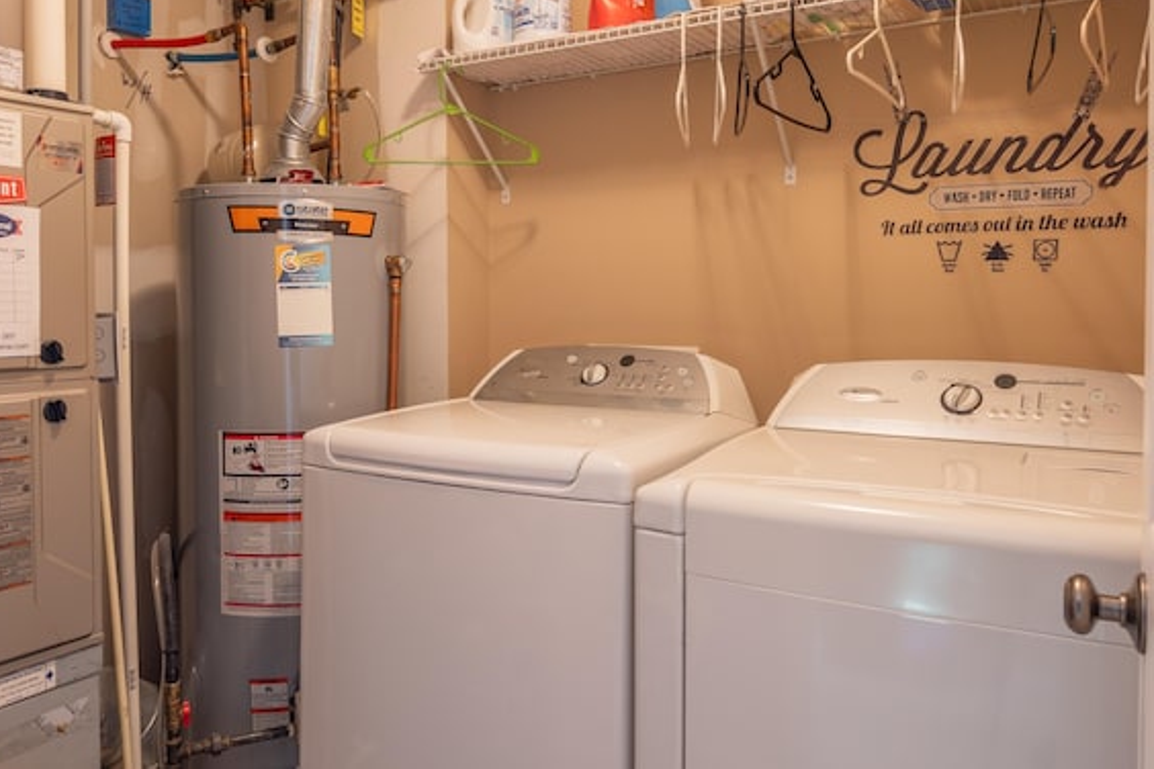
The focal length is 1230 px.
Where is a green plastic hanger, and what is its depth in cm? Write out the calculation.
Pixel: (473, 127)
Edge pixels: (367, 146), (539, 148)
Apparent size = sqrt((539 - 367)^2 + (148 - 146)^2) = 172 px
Physical size: about 34.4 cm
Distance = focal length * physical size / apparent size = 1230 * 34.4 / 172 = 246.0 cm
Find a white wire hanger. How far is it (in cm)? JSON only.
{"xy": [958, 48], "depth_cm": 190.0}
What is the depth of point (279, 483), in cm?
222.1
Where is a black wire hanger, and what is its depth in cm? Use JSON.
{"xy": [809, 76], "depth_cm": 217.5}
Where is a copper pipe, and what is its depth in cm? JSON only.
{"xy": [242, 68], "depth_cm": 249.7}
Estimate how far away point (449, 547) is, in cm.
175.0
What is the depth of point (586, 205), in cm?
247.9
